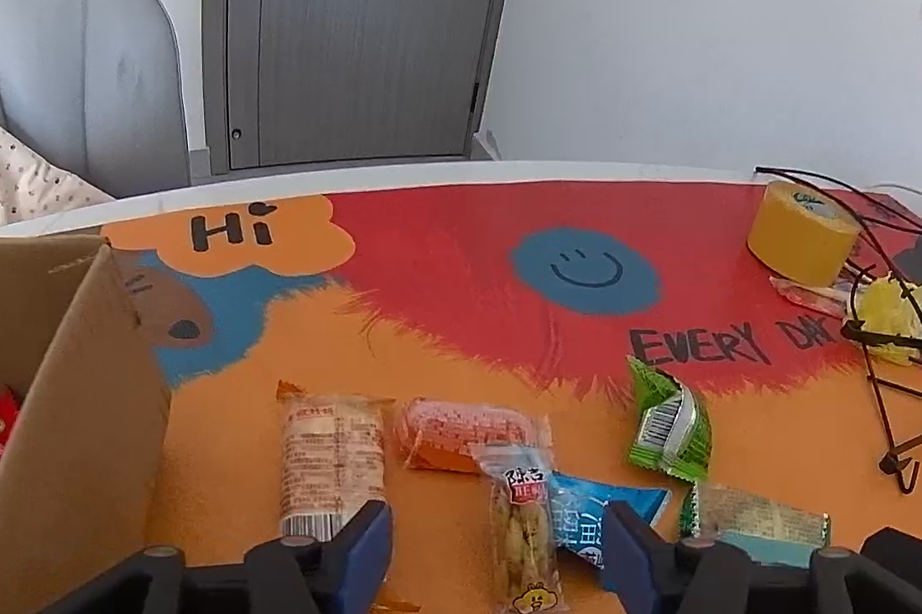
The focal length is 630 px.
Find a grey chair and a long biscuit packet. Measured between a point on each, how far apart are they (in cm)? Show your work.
Grey chair: at (20, 65), depth ≈ 54.1 cm
Long biscuit packet: at (332, 463), depth ≈ 22.3 cm
Difference in the image plane ≈ 67.7 cm
Depth difference = 54.1 − 22.3 = 31.8 cm
Distance = √(difference in the image plane² + depth difference²) = √(67.7² + 31.8²) = 74.8 cm
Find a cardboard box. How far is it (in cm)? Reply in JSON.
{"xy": [70, 408], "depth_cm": 14.2}
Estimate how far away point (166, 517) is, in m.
0.22
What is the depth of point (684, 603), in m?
0.08
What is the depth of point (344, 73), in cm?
168.0
